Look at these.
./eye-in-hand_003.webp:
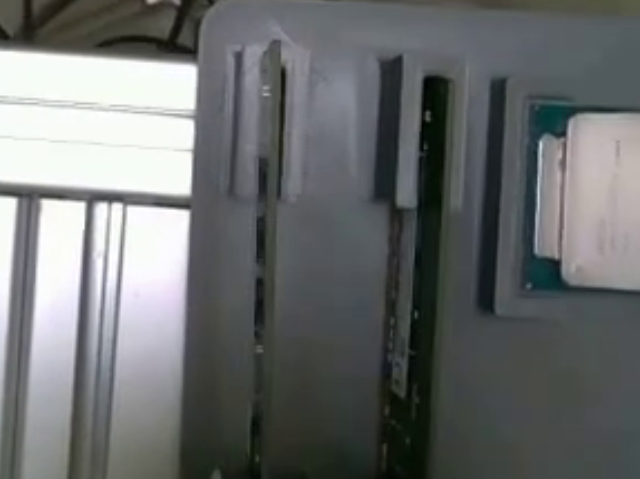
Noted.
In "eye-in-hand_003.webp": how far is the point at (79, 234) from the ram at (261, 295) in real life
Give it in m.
0.049
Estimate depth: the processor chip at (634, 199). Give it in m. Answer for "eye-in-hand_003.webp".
0.222
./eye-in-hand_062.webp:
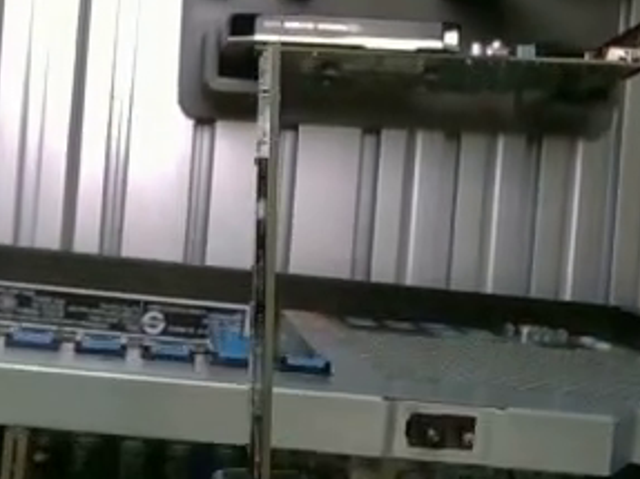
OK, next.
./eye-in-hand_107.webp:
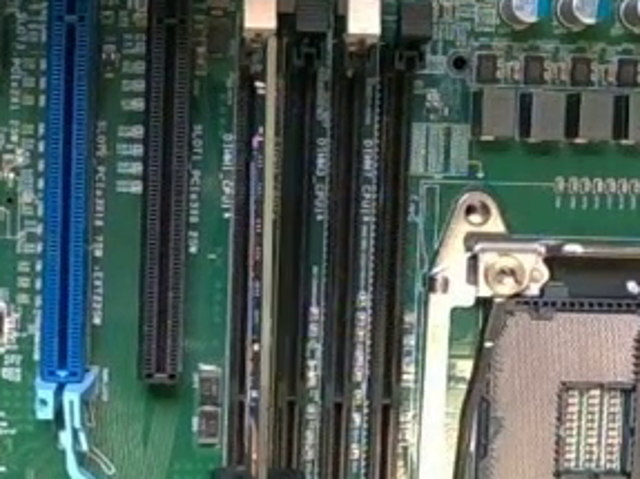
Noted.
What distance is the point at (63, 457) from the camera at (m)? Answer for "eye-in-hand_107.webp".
0.191
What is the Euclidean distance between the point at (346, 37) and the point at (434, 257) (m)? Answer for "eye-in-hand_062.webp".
0.137
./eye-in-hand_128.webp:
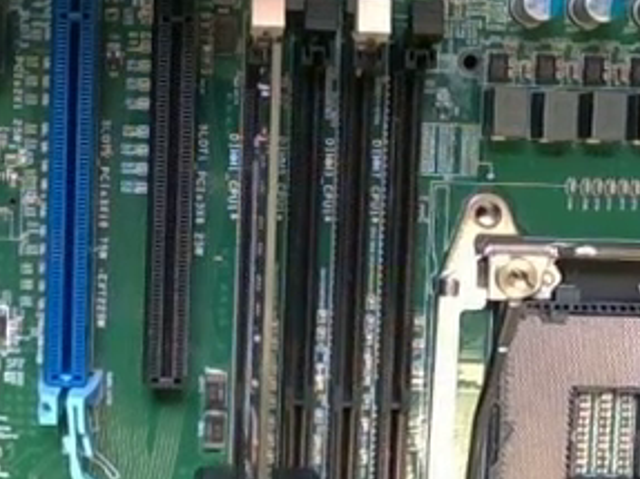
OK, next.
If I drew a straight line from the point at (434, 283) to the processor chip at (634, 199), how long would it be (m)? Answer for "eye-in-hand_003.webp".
0.056
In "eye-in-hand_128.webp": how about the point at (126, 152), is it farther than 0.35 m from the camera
no
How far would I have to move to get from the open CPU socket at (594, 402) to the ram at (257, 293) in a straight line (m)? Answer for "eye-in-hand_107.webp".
0.078
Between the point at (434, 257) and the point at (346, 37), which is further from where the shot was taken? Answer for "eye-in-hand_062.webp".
point at (434, 257)
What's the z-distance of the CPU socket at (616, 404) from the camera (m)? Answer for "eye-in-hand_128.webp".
0.203
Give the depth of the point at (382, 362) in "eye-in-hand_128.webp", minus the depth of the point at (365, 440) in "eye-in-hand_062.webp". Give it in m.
-0.056
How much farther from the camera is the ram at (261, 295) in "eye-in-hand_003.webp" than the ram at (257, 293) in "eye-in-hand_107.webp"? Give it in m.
0.032
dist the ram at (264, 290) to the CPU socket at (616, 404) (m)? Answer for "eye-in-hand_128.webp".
0.080
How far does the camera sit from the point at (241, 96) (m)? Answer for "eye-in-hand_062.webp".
0.395
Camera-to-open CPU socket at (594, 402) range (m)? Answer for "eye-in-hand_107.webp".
0.206
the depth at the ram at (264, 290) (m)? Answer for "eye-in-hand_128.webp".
0.188
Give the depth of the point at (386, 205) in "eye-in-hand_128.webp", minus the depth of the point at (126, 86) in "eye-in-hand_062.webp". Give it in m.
-0.203
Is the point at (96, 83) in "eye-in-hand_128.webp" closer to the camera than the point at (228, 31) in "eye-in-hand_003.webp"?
yes
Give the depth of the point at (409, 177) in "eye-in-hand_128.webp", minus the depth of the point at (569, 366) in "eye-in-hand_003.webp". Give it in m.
-0.048
